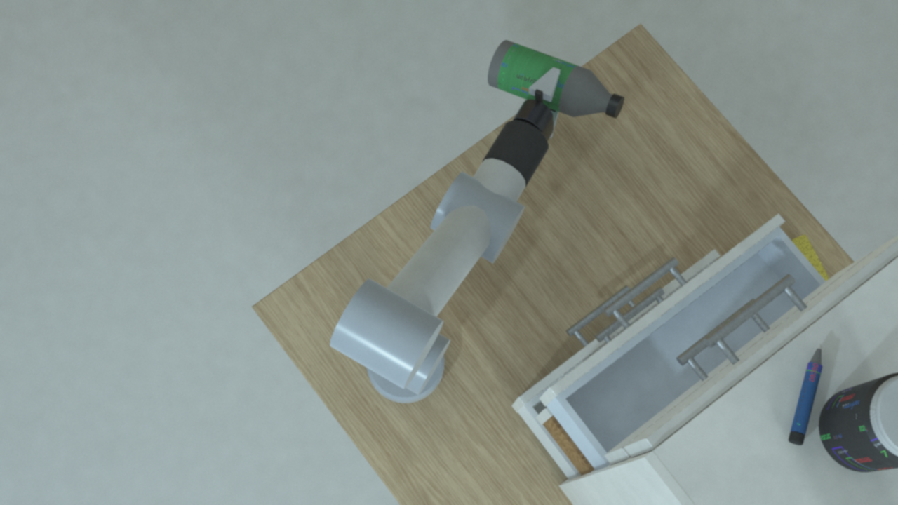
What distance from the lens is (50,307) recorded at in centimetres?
224.9

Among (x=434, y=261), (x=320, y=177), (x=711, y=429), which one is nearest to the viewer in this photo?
(x=711, y=429)

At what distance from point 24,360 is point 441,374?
3.871 ft

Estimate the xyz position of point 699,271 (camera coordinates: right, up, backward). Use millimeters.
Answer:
(337, -26, -1417)

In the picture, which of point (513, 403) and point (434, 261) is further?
point (513, 403)

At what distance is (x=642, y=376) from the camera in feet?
4.105

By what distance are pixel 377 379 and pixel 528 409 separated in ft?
0.700

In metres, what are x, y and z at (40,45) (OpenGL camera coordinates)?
(-0.936, 0.475, -2.406)

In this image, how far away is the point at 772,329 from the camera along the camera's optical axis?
1.070 meters

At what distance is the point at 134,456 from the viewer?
2.174m

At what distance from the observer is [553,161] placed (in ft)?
5.127

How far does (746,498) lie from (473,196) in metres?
0.517

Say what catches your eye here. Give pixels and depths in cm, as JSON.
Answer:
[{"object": "bottle", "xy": [570, 88], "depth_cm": 135.7}]

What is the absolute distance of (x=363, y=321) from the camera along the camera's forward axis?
1056mm

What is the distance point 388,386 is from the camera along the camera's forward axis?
1433 millimetres

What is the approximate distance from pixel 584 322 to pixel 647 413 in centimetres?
22.3

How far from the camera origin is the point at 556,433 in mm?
1295

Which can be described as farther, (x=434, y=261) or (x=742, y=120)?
(x=742, y=120)
